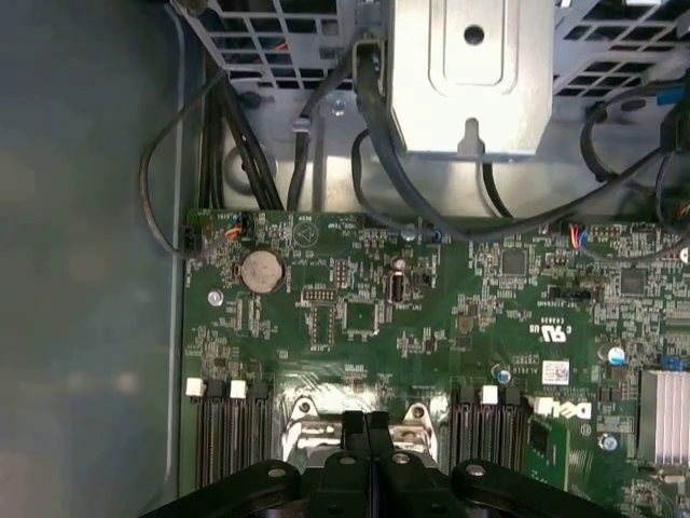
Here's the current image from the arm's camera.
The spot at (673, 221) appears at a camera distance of 19.8 centimeters.
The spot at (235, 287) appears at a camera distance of 21.2 centimeters.
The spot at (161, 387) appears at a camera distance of 19.8 centimeters.
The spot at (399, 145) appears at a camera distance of 13.4 centimeters.
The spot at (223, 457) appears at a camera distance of 21.0 centimeters.
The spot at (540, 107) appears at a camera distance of 12.7 centimeters.
